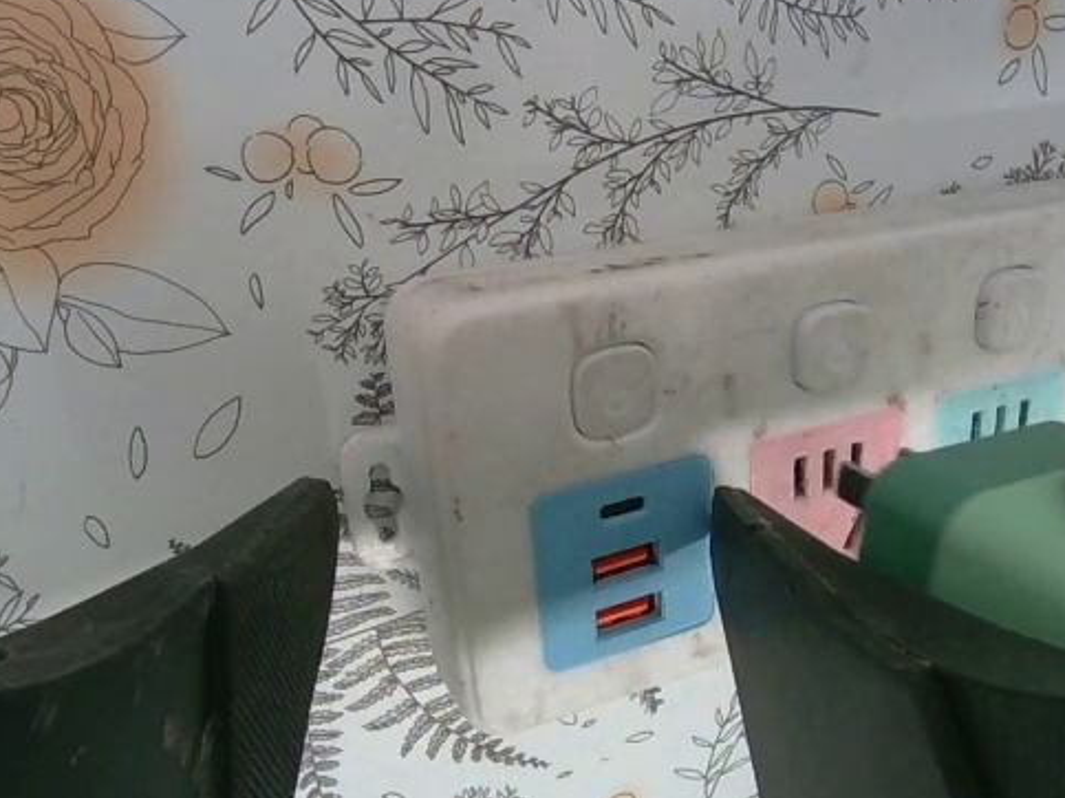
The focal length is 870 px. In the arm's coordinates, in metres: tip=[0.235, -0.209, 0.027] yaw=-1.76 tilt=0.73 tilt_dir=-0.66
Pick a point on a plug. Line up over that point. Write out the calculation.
Plug: pixel (1050, 534)
Going straight down, the gripper lands at: (519, 500)
Offset right in the picture: about 0.038 m
Offset up in the picture: about 0.014 m, ignoring height (the point only appears below the landing spot because of the viewpoint)
Picture right, in the arm's axes = (cos(yaw), sin(yaw)) = (cos(-1.76), sin(-1.76)) = (-0.188, -0.982)
Picture up, in the arm's axes = (-sin(yaw), cos(yaw)) = (0.982, -0.188)
Move = offset right * picture right + offset up * picture up = 0.038 * (-0.188, -0.982) + 0.014 * (0.982, -0.188) = (0.007, -0.040) m
Goal = tip + move = (0.235, -0.209) + (0.007, -0.040) = (0.242, -0.249) m
Length of the move = sqrt(0.007^2 + (-0.040)^2) = 0.041 m
Lined up to begin with (within 0.02 m)? 0.041 >= 0.02, so no
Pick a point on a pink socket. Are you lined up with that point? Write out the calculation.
Pink socket: pixel (808, 468)
Going straight down, the gripper lands at: (519, 500)
Offset right in the picture: about 0.052 m
Offset up in the picture: about 0.003 m
Picture right, in the arm's axes = (cos(yaw), sin(yaw)) = (cos(-1.76), sin(-1.76)) = (-0.188, -0.982)
Picture up, in the arm's axes = (-sin(yaw), cos(yaw)) = (0.982, -0.188)
Move = offset right * picture right + offset up * picture up = 0.052 * (-0.188, -0.982) + 0.003 * (0.982, -0.188) = (-0.007, -0.052) m
Goal = tip + move = (0.235, -0.209) + (-0.007, -0.052) = (0.228, -0.261) m
Length of the move = sqrt((-0.007)^2 + (-0.052)^2) = 0.052 m
Lined up (within 0.02 m)? 0.052 >= 0.02, so no
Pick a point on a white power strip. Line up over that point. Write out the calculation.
White power strip: pixel (697, 336)
Going straight down, the gripper lands at: (519, 500)
Offset right in the picture: about 0.027 m
Offset up in the picture: about 0.030 m
Picture right, in the arm's axes = (cos(yaw), sin(yaw)) = (cos(-1.76), sin(-1.76)) = (-0.188, -0.982)
Picture up, in the arm's axes = (-sin(yaw), cos(yaw)) = (0.982, -0.188)
Move = offset right * picture right + offset up * picture up = 0.027 * (-0.188, -0.982) + 0.030 * (0.982, -0.188) = (0.024, -0.032) m
Goal = tip + move = (0.235, -0.209) + (0.024, -0.032) = (0.259, -0.241) m
Length of the move = sqrt(0.024^2 + (-0.032)^2) = 0.040 m
Lined up to begin with (within 0.02 m)? 0.040 >= 0.02, so no
